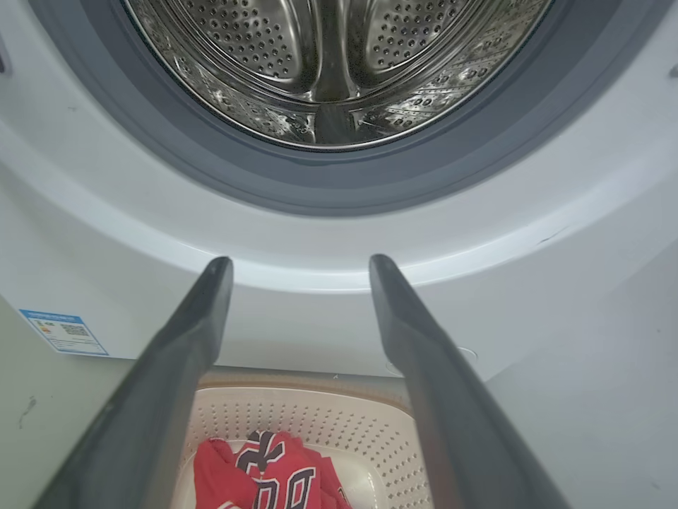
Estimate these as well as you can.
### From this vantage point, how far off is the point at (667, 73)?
211 mm

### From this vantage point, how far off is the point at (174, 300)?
341 mm

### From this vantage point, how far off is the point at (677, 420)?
593 mm

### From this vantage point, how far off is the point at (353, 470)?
444 mm

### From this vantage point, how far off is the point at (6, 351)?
443 mm

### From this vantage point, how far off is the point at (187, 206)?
276 mm

